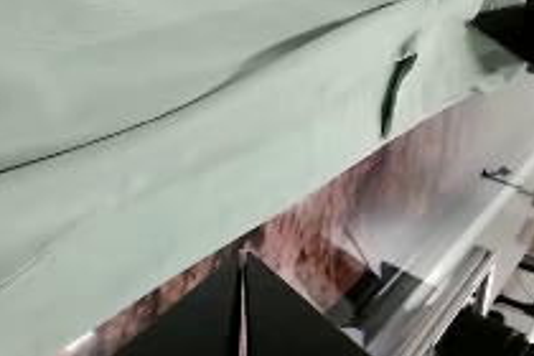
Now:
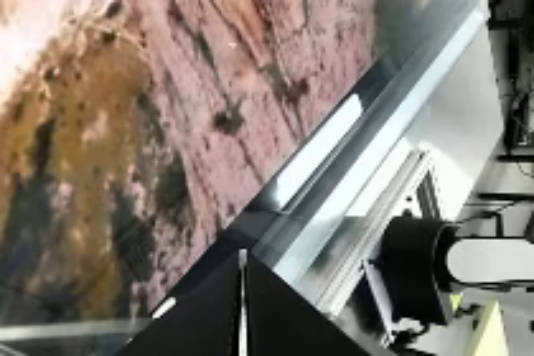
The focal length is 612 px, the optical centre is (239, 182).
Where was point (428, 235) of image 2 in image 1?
[496, 338]
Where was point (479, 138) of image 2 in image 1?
[519, 245]
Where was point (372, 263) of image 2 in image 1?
[435, 348]
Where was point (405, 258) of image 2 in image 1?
[467, 352]
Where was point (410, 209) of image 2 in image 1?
[471, 303]
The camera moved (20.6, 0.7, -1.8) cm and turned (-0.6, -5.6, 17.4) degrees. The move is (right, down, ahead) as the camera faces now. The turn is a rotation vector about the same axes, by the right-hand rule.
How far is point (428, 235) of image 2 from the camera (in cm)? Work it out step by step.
In image 1: (496, 338)
Lens distortion: small
Without the rotation = (496, 338) rotated by (0.6, 5.6, -17.4) degrees = (605, 242)
Shift in x = 605 - 428 = 177 px
Pixels from centre = 605 - 239 = 366 px
Depth = (focal length · move right - pixels from centre · move ahead) / shift = (612 · 20.6 - 366 · (-1.8)) / 177 = (12607.2 - (-658.8)) / 177 = 13266 / 177 = 74.9 cm
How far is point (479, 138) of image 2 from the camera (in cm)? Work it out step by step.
In image 1: (519, 245)
Lens distortion: small
Without the rotation = (519, 245) rotated by (0.6, 5.6, -17.4) degrees = (600, 141)
Shift in x = 600 - 479 = 121 px
Pixels from centre = 600 - 239 = 361 px
Depth = (focal length · move right - pixels from centre · move ahead) / shift = (612 · 20.6 - 361 · (-1.8)) / 121 = (12607.2 - (-649.8)) / 121 = 13257 / 121 = 109.6 cm
